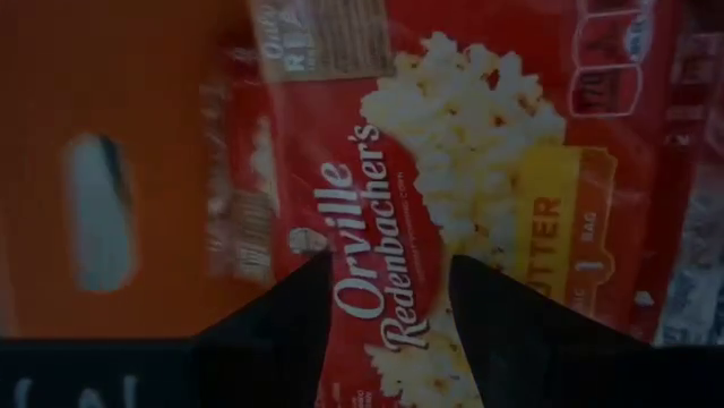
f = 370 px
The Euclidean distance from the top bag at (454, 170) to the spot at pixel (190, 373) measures 8.1 centimetres.
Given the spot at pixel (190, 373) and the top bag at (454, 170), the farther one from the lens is the top bag at (454, 170).
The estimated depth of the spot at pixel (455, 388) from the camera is 11.3 centimetres.
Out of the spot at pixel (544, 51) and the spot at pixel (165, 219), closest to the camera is the spot at pixel (544, 51).
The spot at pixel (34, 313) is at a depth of 12.9 centimetres.
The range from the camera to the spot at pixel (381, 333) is 11.6 centimetres.
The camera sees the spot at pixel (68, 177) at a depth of 12.8 centimetres.
